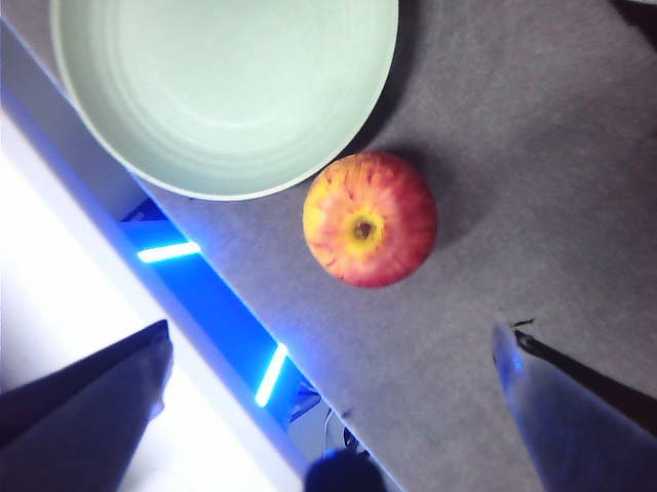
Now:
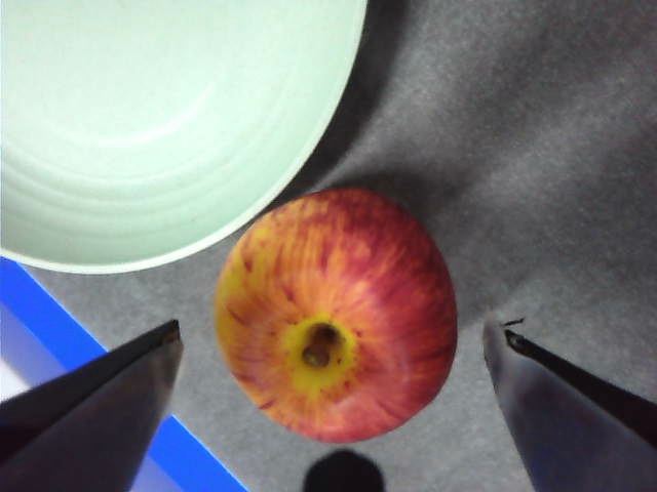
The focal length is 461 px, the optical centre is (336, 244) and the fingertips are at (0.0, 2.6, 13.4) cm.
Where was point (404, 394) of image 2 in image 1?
[408, 251]
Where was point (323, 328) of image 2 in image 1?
[364, 222]
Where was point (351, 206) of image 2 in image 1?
[382, 155]
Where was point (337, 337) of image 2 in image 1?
[372, 226]
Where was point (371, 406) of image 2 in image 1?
[389, 258]
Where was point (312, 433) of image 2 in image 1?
[356, 279]
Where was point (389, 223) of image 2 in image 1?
[403, 163]
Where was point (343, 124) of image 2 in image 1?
[374, 119]
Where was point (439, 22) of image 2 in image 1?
[433, 62]
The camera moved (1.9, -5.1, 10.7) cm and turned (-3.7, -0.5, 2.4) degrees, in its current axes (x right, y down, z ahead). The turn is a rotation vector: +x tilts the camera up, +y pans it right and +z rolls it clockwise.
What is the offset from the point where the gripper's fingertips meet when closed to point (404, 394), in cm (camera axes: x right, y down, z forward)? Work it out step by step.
In image 1: (408, 251)
Lens distortion: small
With the camera's turn undone = (408, 251) rotated by (3.7, 0.5, -2.4) degrees = (412, 218)
Shift in y = 218 - 394 = -176 px
Pixels from centre = 218 - 244 = -26 px
Depth = (focal length * move down - pixels from centre * move ahead) / shift = (461 * (-5.1) - (-26) * 10.7) / (-176) = (-2351.1 - (-278.2)) / (-176) = -2072.9 / (-176) = 11.8 cm
Right of the camera = (x - centre x) * depth / focal length = (404 - 336) * 11.8 / 461 = 1.7 cm
Down from the camera = (y - centre y) * depth / focal length = (394 - 244) * 11.8 / 461 = 3.8 cm
From the fingertips = (right, down, depth) - fingertips = (1.7, 3.8, 11.8) - (0.0, 2.6, 13.4) = (1.7, 1.2, -1.6) cm
Would the fingertips close on that exact spot? yes
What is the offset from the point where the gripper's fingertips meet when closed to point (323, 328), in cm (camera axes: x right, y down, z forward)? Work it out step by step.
In image 1: (364, 222)
Lens distortion: small
With the camera's turn undone = (364, 222) rotated by (3.7, 0.5, -2.4) degrees = (367, 191)
Shift in y = 191 - 328 = -137 px
Pixels from centre = 191 - 244 = -53 px
Depth = (focal length * move down - pixels from centre * move ahead) / shift = (461 * (-5.1) - (-53) * 10.7) / (-137) = (-2351.1 - (-567.1)) / (-137) = -1784 / (-137) = 13.0 cm
Right of the camera = (x - centre x) * depth / focal length = (323 - 336) * 13.0 / 461 = -0.4 cm
Down from the camera = (y - centre y) * depth / focal length = (328 - 244) * 13.0 / 461 = 2.4 cm
From the fingertips = (right, down, depth) - fingertips = (-0.4, 2.4, 13.0) - (0.0, 2.6, 13.4) = (-0.4, -0.2, -0.4) cm
Would the fingertips close on that exact spot? yes
